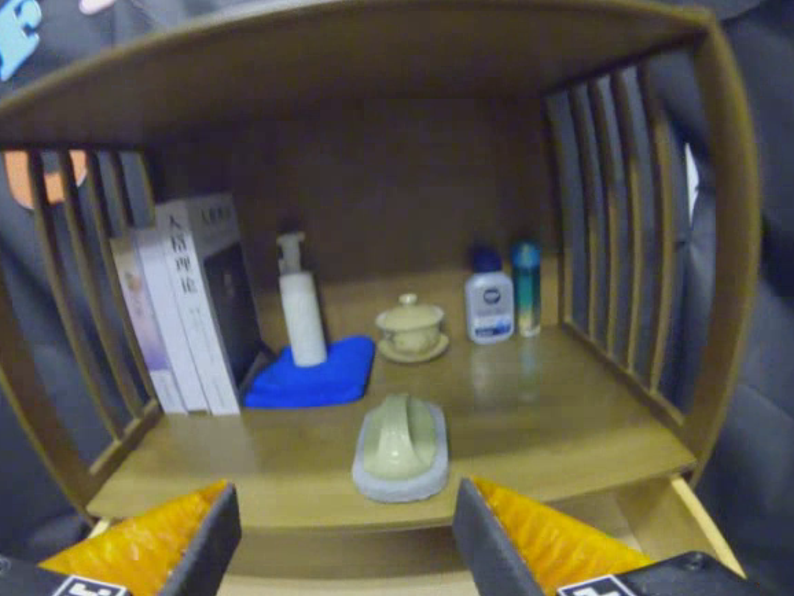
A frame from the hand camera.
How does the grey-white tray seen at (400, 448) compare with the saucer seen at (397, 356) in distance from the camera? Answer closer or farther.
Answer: closer
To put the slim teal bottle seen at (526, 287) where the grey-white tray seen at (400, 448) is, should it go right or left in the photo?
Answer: left
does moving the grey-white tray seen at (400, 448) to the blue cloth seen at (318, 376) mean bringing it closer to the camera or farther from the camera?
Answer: farther
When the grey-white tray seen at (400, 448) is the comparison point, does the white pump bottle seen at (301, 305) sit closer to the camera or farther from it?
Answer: farther
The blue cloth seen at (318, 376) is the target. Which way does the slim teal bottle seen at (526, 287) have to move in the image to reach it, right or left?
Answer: left
